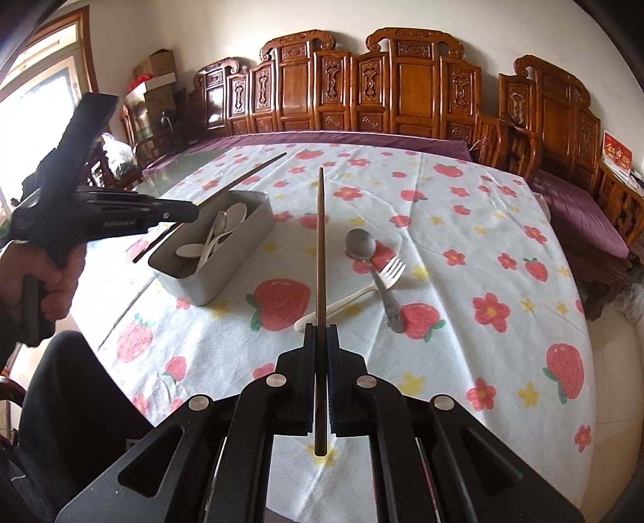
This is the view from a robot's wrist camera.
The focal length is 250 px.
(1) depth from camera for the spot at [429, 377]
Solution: approximately 8.3 inches
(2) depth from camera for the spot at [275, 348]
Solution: approximately 10.0 inches
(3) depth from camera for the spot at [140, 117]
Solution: approximately 52.4 inches
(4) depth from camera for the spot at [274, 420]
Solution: approximately 2.6 inches
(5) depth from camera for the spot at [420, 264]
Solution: approximately 12.4 inches
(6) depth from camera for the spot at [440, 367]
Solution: approximately 8.5 inches
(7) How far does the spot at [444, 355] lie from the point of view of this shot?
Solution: approximately 8.8 inches
